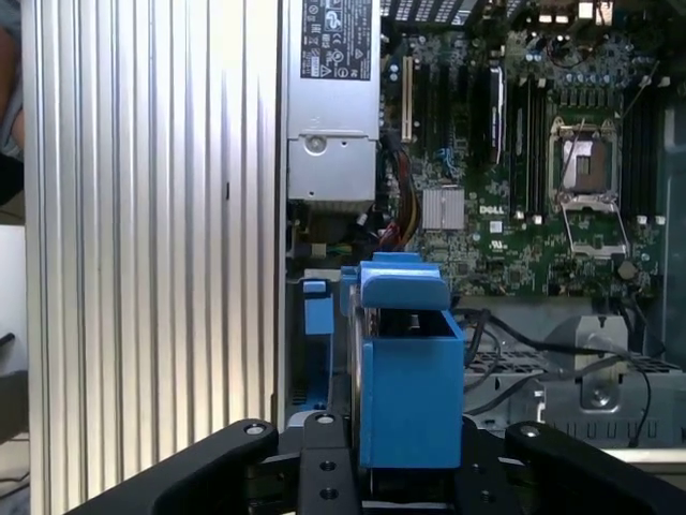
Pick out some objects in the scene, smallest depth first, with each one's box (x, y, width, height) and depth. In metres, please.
- black memory slot: [507, 83, 19, 134], 0.443 m
- black memory slot: [414, 64, 18, 85], 0.446 m
- black memory slot: [436, 64, 15, 84], 0.448 m
- black memory slot: [527, 79, 22, 137], 0.448 m
- black memory slot: [621, 86, 38, 131], 0.455 m
- green motherboard: [383, 33, 282, 263], 0.455 m

